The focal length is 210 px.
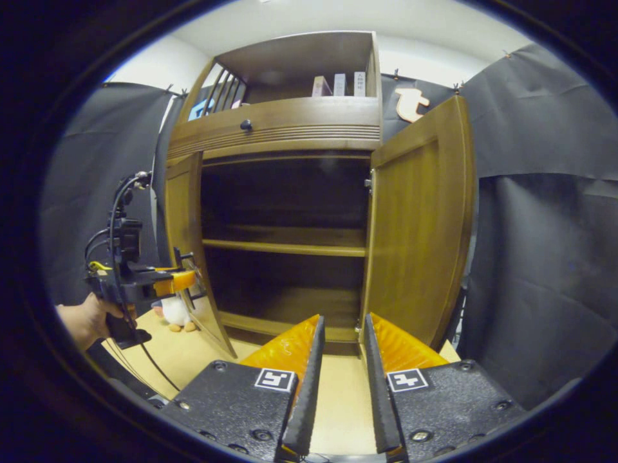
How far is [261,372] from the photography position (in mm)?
66

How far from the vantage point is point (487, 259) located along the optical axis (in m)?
0.65

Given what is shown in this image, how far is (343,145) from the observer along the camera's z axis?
371 mm

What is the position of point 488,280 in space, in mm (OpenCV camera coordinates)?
(755, 238, 615)

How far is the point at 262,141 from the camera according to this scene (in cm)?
40.6

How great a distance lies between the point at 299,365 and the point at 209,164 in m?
0.51

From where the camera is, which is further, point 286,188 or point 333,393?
point 286,188

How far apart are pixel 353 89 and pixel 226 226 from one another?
2.445 feet

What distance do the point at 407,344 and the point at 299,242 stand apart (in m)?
0.41

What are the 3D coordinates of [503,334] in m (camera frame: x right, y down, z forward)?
(0.669, 0.427, 0.393)

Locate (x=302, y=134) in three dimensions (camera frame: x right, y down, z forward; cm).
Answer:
(-2.0, -22.8, 38.7)

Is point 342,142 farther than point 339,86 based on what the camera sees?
No

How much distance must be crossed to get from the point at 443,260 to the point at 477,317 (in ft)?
3.05

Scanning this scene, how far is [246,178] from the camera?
758 mm

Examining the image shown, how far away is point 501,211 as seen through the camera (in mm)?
532

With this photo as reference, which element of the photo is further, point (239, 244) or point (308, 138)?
point (239, 244)

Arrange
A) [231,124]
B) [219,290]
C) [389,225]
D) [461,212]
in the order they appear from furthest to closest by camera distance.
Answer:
1. [219,290]
2. [231,124]
3. [389,225]
4. [461,212]

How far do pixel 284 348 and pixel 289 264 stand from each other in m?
0.75

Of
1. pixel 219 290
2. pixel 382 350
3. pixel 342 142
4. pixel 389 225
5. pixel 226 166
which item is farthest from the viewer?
pixel 219 290

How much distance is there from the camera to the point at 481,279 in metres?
0.67

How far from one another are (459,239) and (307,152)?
35.7cm

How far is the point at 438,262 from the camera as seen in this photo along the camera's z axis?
0.14 meters

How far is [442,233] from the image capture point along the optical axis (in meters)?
0.13
